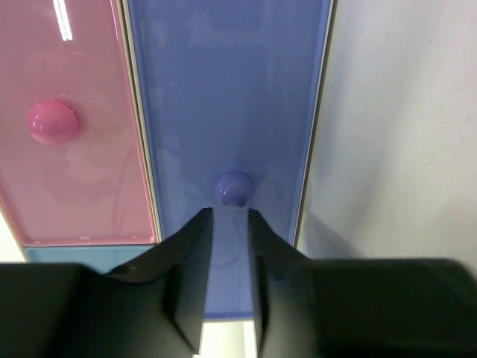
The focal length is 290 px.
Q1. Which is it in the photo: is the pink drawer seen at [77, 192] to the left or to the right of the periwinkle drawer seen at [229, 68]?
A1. left

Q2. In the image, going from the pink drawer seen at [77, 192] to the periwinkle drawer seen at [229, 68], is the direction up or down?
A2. up

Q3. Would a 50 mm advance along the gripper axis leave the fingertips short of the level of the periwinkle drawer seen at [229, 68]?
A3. nope

